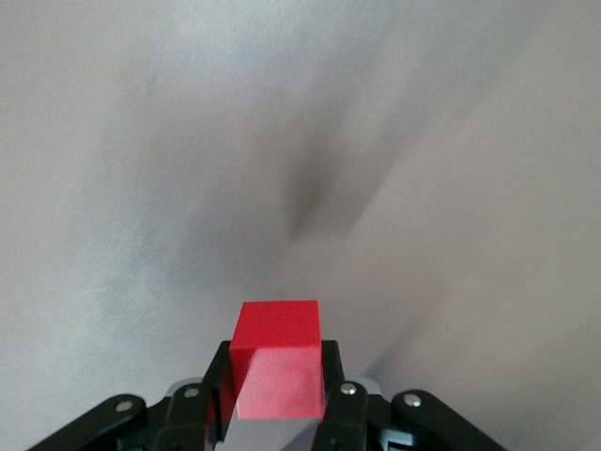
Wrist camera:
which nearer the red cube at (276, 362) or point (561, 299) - The red cube at (276, 362).
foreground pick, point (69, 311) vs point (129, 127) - Point (129, 127).
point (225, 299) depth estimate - 23.9 centimetres.
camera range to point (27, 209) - 20.0 centimetres.
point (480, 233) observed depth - 24.2 centimetres.
